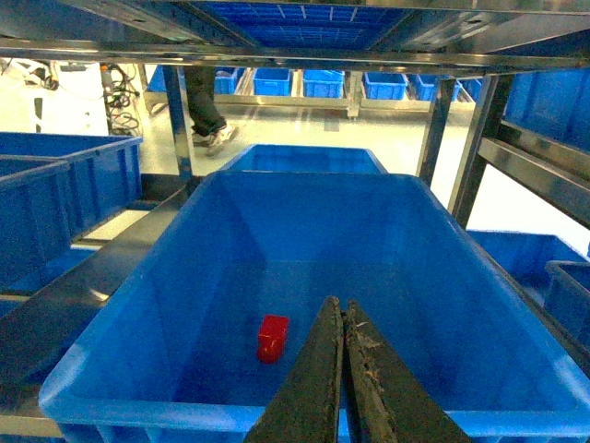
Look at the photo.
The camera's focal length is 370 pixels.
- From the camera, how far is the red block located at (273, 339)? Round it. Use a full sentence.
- The estimated depth of the red block located at (273, 339) from the camera is 43 centimetres.
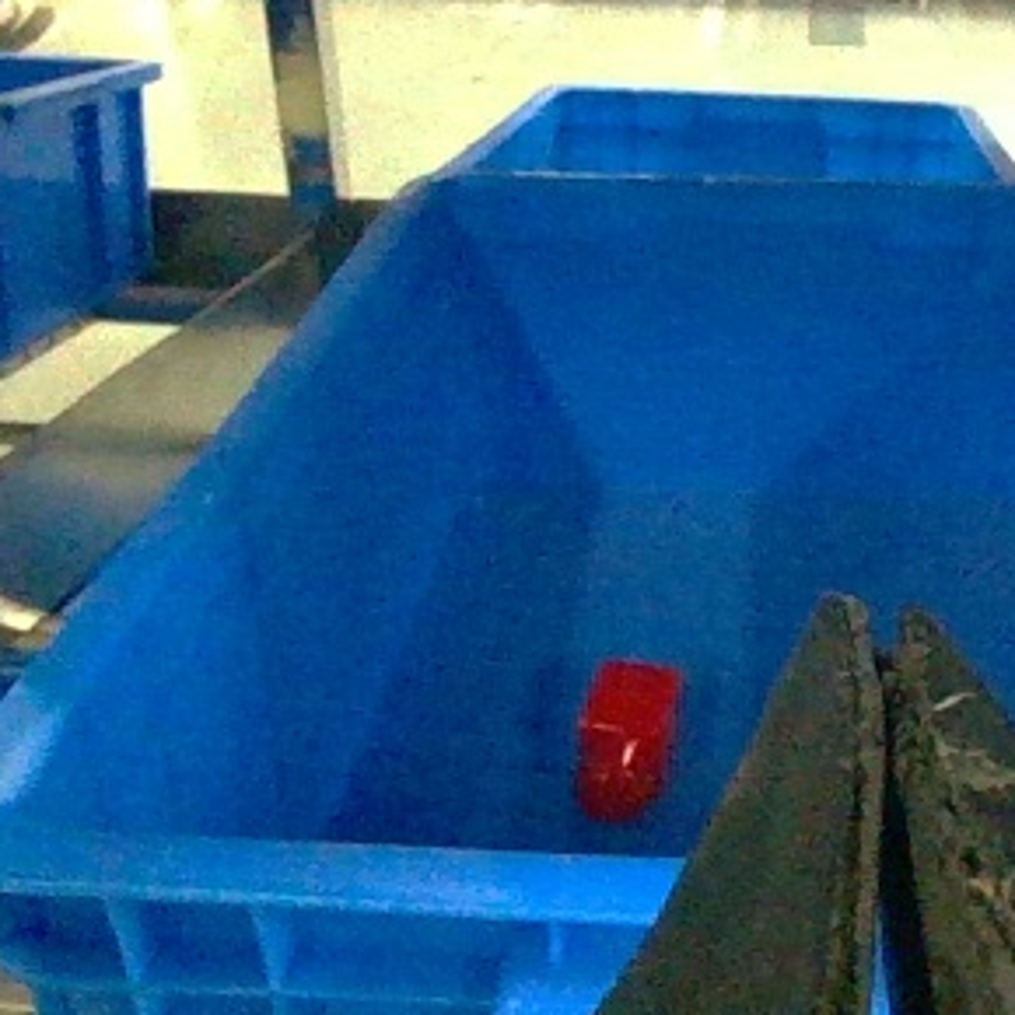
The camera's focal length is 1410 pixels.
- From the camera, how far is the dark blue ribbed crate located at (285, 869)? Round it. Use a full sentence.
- The estimated depth of the dark blue ribbed crate located at (285, 869) from the camera is 25 centimetres.
